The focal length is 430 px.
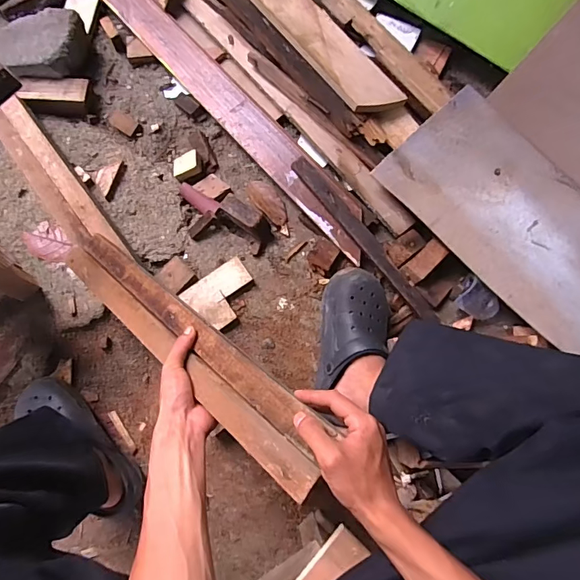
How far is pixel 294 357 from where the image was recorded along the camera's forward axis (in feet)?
2.713

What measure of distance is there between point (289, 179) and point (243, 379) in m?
0.489

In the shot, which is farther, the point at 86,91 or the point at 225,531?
the point at 86,91

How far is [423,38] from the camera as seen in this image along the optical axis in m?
0.943

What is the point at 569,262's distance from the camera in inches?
32.70

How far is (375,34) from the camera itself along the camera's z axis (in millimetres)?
888

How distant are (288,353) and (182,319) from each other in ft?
0.980

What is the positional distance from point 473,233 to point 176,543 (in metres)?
0.694

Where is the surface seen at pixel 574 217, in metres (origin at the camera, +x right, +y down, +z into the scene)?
(0.521, -0.136, 0.845)

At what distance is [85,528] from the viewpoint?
0.752 metres

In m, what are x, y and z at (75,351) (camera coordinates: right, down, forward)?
(-0.425, 0.120, 0.823)

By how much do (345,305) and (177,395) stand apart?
0.353m

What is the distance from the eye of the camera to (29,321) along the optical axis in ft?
2.649

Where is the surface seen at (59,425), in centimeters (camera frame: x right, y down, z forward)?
(-35.0, 20.4, 63.3)

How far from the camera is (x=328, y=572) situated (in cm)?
52.4

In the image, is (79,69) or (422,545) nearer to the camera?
(422,545)

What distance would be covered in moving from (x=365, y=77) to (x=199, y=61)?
353 millimetres

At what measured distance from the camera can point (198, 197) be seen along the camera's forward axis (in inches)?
34.29

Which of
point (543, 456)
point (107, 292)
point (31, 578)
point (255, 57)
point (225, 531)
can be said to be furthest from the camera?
point (255, 57)

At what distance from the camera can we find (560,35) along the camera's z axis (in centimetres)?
75.5

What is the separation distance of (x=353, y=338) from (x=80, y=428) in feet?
1.546

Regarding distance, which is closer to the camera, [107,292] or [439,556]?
[439,556]

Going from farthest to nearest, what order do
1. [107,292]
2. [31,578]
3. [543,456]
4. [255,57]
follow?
[255,57], [107,292], [543,456], [31,578]
